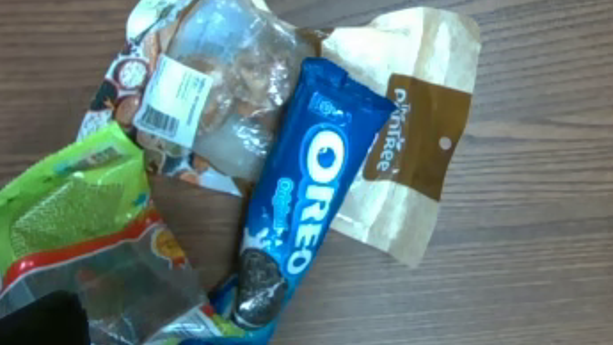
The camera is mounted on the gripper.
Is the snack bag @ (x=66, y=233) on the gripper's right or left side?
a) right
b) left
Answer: b)
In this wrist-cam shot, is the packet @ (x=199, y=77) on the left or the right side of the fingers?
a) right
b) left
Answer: b)
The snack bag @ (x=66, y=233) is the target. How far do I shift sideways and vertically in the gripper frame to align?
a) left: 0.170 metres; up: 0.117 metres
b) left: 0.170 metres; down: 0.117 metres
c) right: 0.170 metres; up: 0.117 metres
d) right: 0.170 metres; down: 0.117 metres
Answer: b)
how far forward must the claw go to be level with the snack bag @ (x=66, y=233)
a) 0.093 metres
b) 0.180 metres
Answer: b)
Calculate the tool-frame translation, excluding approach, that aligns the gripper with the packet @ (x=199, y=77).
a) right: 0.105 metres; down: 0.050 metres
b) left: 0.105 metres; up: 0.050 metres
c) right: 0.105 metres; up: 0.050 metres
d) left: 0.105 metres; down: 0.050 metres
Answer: d)
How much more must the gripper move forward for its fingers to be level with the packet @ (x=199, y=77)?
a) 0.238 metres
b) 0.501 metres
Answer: a)
